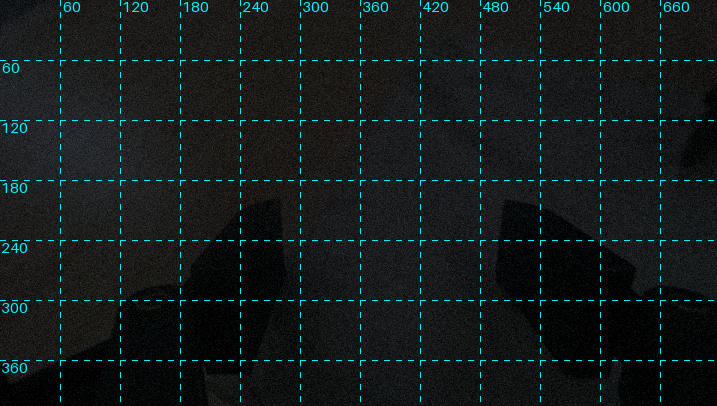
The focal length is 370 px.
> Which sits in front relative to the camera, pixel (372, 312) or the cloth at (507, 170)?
pixel (372, 312)
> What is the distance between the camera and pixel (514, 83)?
around 188 mm
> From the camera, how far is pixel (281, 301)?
around 115 mm
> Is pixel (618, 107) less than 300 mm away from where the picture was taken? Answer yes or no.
yes
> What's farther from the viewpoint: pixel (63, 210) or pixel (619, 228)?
pixel (63, 210)
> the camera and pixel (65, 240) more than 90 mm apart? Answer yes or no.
yes
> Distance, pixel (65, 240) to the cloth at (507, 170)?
around 197 mm
